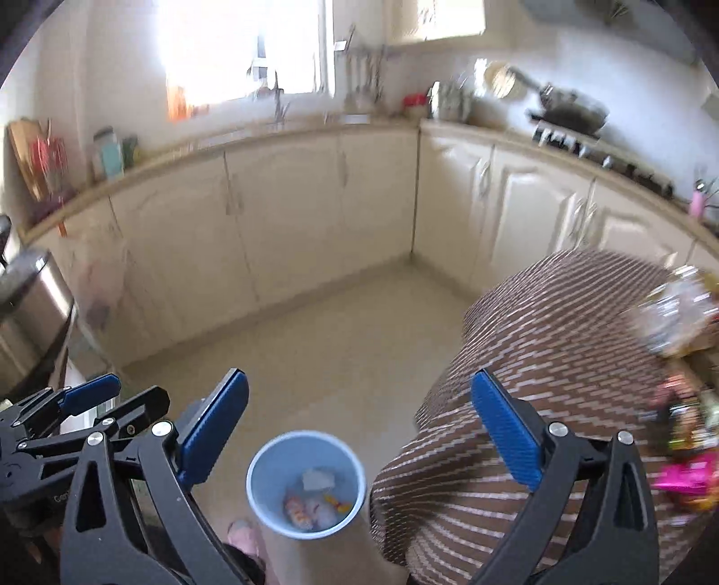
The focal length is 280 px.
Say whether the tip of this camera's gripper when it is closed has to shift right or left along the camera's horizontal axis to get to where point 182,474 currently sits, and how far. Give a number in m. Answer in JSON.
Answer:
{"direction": "left", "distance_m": 0.050}

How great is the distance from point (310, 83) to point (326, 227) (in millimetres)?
1079

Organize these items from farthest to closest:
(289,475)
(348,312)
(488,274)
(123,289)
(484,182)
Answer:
(348,312) > (488,274) > (484,182) > (123,289) > (289,475)

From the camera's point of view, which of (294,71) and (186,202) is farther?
(294,71)

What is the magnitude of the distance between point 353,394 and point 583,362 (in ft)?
2.799

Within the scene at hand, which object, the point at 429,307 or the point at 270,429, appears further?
the point at 429,307

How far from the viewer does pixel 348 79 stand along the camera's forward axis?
1.309 m

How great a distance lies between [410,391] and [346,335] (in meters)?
0.367

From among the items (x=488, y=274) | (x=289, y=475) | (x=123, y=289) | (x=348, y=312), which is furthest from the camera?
(x=348, y=312)

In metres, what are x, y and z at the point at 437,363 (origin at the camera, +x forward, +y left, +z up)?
(1.014, -0.307, -0.266)

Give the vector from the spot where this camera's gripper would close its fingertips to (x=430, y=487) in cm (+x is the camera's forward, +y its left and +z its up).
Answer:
(6.8, -6.4, -13.5)

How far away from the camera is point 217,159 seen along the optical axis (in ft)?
2.465

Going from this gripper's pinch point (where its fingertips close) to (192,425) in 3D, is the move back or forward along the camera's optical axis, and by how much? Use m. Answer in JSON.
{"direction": "back", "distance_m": 0.060}

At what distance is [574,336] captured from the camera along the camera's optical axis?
0.163 meters

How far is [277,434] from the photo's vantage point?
0.793 metres

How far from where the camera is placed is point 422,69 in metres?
1.426

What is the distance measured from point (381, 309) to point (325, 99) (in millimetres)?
1244

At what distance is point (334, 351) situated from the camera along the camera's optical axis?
108.2 centimetres

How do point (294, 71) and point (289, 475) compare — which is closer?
point (289, 475)

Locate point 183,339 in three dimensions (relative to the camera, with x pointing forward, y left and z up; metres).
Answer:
(1.003, 0.744, -0.194)

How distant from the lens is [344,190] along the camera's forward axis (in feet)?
3.577

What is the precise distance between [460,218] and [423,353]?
1.996 feet

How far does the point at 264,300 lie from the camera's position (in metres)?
1.153

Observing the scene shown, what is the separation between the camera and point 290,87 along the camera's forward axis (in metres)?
1.323

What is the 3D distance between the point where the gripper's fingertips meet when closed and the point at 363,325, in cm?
106.7

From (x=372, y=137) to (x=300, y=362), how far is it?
95.4cm

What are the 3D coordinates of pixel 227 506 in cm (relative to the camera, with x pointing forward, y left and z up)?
(57.6, 38.7, -62.7)
